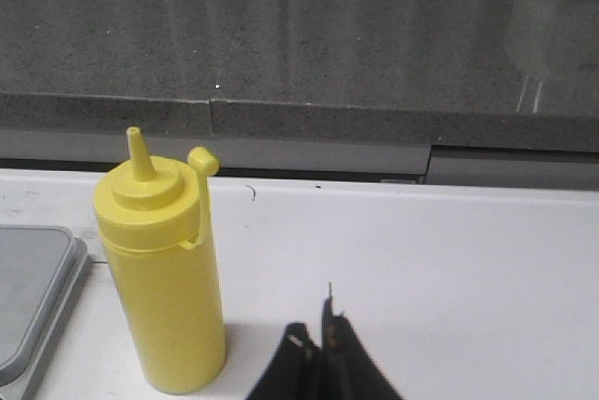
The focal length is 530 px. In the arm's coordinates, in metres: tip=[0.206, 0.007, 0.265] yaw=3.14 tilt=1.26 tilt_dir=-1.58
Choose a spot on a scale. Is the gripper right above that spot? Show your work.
Scale: pixel (26, 270)
Spot straight below the gripper: below the picture
Offset right in the picture: about -0.224 m
Offset up in the picture: about 0.228 m
Picture right, in the arm's axes = (cos(yaw), sin(yaw)) = (cos(3.14), sin(3.14)) = (-1.000, 0.002)
Picture up, in the arm's axes = (-sin(yaw), cos(yaw)) = (-0.002, -1.000)
Move = offset right * picture right + offset up * picture up = -0.224 * (-1.000, 0.002) + 0.228 * (-0.002, -1.000) = (0.224, -0.228) m
New position = tip + move = (0.206, 0.007) + (0.224, -0.228) = (0.430, -0.221) m
Distance to move = sqrt(0.224^2 + (-0.228)^2) = 0.320 m
Lined up (within 0.02 m)? 0.320 >= 0.02, so no
